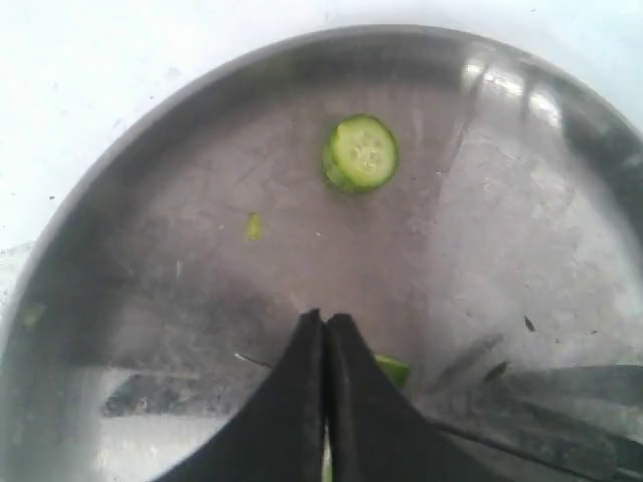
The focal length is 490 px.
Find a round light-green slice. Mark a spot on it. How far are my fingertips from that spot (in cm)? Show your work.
Where the fingertips would meet: pixel (326, 350), depth ≈ 12.0 cm
Round light-green slice: pixel (361, 153), depth ≈ 17.1 cm
Ahead = object depth − fingertip depth = 17.1 − 12.0 = 5.1 cm
Right of the fingertips ≈ 1.3 cm
Down from the fingertips ≈ -5.5 cm
Total distance = √(ahead² + right² + down²) = √(5.1² + 1.3² + (-5.5)²) = 7.6 cm
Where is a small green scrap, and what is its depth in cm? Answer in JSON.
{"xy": [253, 226], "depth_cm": 16.9}
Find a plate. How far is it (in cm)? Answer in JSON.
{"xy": [132, 201], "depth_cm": 15.6}
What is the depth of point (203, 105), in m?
0.162
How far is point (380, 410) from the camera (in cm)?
7.6
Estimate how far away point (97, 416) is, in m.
0.149
